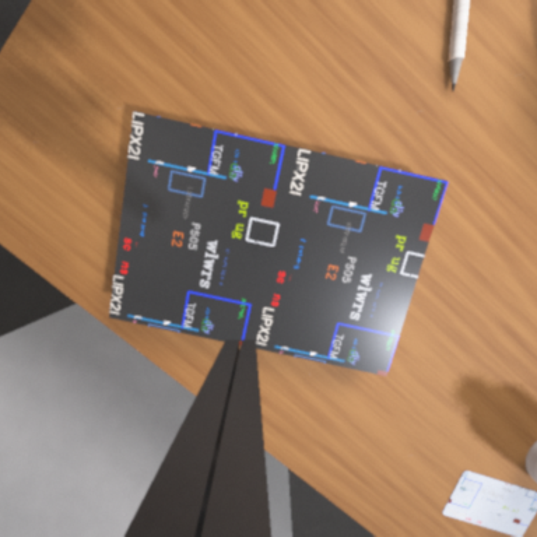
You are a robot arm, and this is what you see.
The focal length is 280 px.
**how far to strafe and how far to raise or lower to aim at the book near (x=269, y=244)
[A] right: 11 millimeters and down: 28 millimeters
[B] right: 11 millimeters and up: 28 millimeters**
[B]

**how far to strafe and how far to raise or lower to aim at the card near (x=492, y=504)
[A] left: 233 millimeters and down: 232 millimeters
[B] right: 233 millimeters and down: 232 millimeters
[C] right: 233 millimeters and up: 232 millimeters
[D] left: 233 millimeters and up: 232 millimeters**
[B]

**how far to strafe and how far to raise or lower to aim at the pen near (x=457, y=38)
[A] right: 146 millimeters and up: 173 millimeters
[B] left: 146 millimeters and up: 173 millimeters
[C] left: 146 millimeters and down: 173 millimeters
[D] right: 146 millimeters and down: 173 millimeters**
[A]

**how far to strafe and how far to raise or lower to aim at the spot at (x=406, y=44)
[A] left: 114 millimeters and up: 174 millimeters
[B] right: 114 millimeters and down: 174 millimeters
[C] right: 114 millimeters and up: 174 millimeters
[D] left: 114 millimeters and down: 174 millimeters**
[C]

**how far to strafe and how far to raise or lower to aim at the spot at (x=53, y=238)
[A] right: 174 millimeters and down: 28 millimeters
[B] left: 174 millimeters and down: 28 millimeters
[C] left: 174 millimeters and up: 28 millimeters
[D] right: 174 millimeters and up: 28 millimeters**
[C]

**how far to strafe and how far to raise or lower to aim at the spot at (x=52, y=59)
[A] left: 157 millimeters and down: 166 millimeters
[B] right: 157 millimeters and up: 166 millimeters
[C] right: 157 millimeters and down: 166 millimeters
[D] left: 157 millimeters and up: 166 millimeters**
[D]

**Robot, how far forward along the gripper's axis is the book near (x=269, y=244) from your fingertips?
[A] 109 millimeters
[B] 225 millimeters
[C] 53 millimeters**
[A]

